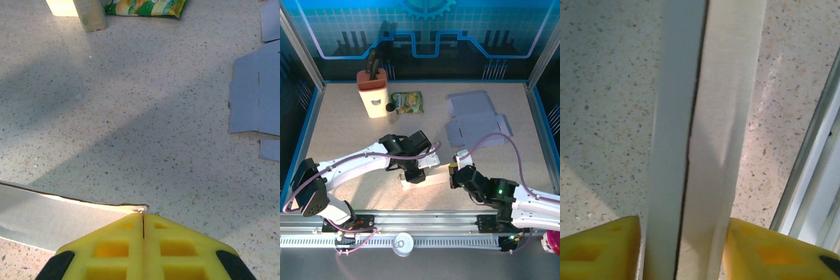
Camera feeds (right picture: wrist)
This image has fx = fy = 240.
Query: Robot, how far forward along the gripper's pointing direction is the metal rail near (834, 156) from your fingertips in cm? Round it. Say it as you would aloud.
Result: twelve centimetres
Query: Give the sideways, vertical and forward/back distances from the fingertips to the box near (701, 138). Measure in cm. Round it. Say it as you would aloud.
Result: right one centimetre; up four centimetres; back zero centimetres
Query: How much left-right adjustment before the fingers are lined up with the metal rail near (834, 156) in cm? Round it. Say it as you would aloud.
Result: right fourteen centimetres
